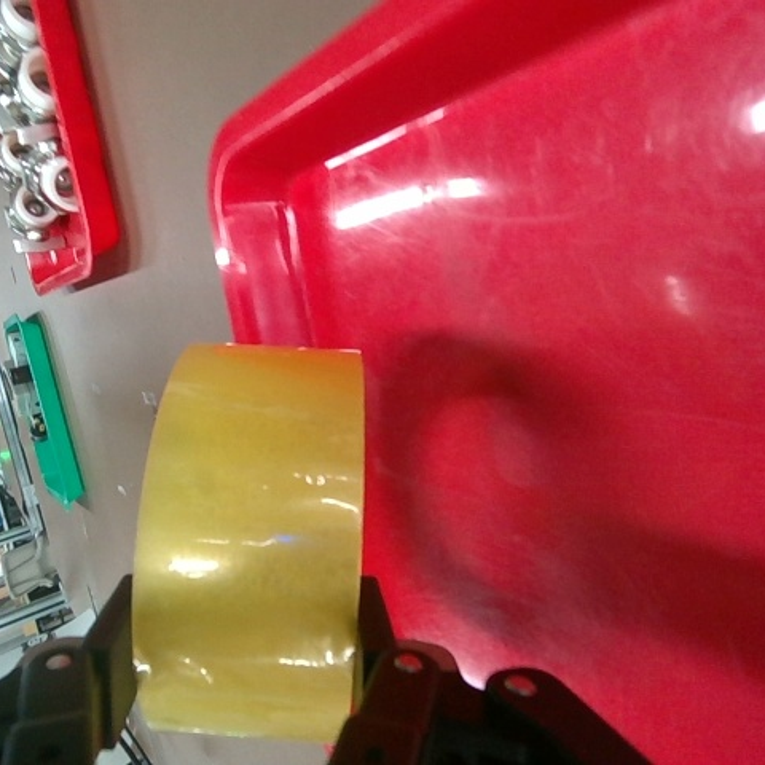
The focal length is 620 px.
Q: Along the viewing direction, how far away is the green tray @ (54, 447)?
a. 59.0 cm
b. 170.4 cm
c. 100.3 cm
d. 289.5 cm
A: c.
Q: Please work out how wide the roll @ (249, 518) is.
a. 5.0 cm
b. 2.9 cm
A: a.
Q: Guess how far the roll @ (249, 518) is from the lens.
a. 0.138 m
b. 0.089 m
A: a.
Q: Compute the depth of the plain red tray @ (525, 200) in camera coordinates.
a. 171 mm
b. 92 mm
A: a.
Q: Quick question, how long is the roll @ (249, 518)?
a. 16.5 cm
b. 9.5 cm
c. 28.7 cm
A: b.
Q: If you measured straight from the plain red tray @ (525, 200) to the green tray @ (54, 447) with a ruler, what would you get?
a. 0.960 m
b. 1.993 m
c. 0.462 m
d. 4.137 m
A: a.
